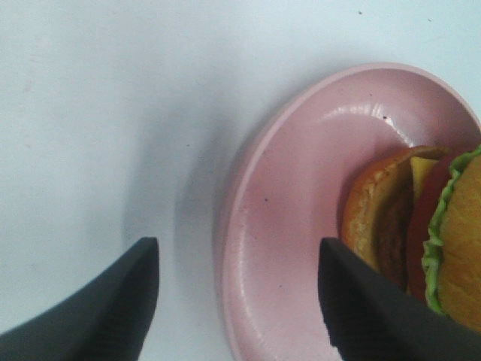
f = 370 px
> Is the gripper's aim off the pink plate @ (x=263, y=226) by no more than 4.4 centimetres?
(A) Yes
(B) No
(A)
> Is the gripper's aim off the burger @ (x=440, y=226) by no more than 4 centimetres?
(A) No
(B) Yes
(A)
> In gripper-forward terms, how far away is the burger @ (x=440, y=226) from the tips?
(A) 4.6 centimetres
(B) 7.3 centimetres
(A)
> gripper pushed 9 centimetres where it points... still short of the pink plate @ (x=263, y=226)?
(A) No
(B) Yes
(A)
